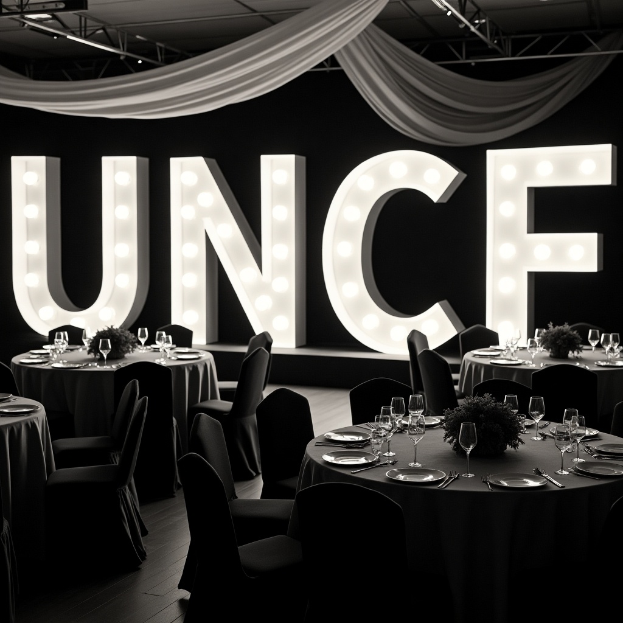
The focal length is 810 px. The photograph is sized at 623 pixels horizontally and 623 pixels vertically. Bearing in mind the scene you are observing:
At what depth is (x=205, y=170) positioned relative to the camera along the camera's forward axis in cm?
1009

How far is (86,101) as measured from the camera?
20.5 feet

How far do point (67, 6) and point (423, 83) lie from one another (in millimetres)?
3416

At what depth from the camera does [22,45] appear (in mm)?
10438

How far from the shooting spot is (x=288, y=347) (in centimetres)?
994

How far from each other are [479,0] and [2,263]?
741cm

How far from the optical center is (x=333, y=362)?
9539mm

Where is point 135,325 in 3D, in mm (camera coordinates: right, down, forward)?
(-2406, 196, 11047)

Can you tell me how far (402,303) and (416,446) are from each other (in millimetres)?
6391

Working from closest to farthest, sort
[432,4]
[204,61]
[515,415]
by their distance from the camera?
[515,415], [204,61], [432,4]

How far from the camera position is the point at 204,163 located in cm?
1009

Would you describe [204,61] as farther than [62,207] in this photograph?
No

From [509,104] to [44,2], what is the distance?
4649 mm

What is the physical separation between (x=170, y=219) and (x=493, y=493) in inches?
323

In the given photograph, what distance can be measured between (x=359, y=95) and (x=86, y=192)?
414cm

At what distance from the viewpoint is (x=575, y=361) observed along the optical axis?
6.40 m

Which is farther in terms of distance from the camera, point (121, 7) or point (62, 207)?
point (62, 207)

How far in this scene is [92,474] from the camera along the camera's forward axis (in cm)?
446

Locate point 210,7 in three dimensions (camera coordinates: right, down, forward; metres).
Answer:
(-1.06, -3.19, 8.46)

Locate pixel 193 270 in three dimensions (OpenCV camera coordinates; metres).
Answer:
(-1.50, -0.52, 10.28)

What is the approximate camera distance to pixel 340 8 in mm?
5047

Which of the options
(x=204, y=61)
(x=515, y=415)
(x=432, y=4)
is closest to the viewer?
(x=515, y=415)

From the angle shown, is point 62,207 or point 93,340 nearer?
point 93,340
